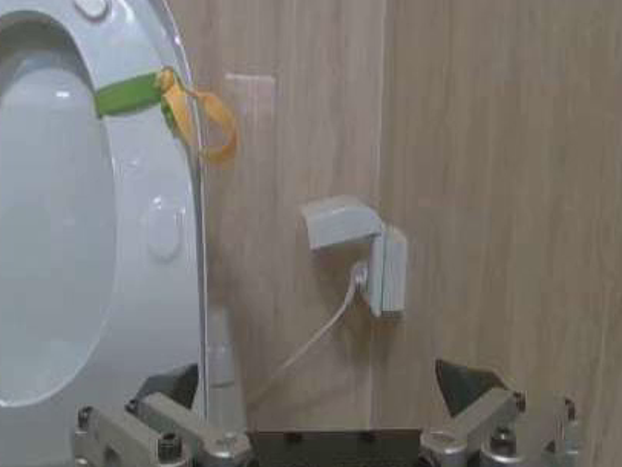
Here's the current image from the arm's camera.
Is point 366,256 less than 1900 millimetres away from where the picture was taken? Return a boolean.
true
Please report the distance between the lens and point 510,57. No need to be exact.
506 millimetres
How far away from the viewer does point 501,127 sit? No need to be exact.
519 millimetres
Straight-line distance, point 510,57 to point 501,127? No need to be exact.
53 millimetres
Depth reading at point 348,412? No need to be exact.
866 millimetres
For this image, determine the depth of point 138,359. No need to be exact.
454 millimetres
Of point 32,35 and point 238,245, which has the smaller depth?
point 32,35
